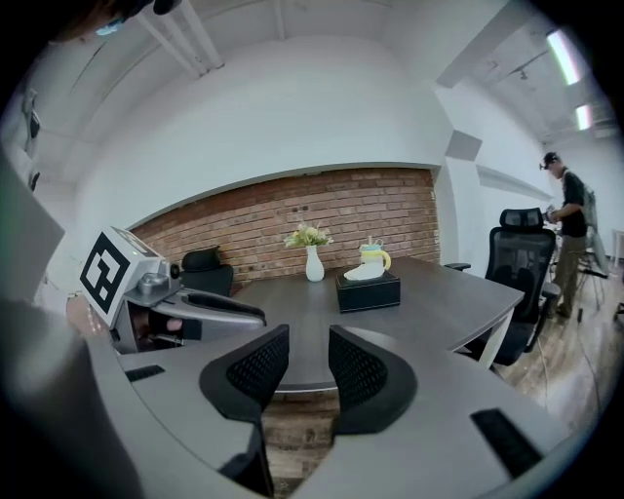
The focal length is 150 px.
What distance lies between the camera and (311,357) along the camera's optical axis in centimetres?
29.8

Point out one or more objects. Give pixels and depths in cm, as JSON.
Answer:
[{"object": "tissue box", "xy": [369, 289], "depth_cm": 43.7}]

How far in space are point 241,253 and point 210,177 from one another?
576 mm

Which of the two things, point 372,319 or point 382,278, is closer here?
point 372,319

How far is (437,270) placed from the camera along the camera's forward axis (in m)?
0.634

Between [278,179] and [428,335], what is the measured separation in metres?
1.106

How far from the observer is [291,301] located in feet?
2.020

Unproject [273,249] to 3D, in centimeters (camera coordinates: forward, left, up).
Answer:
(101.4, 25.0, 2.7)

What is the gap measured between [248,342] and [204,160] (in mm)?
1228

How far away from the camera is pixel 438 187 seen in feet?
2.922

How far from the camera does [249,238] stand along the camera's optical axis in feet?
3.294

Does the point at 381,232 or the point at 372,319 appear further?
the point at 381,232

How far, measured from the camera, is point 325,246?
3.310 feet

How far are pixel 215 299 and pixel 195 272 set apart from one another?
0.998 metres

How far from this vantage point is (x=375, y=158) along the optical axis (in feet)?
2.620

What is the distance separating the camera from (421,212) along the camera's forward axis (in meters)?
0.972

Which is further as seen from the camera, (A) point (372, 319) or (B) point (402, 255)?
(B) point (402, 255)

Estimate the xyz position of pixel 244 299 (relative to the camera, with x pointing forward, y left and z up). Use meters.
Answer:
(0.696, 0.330, -0.233)
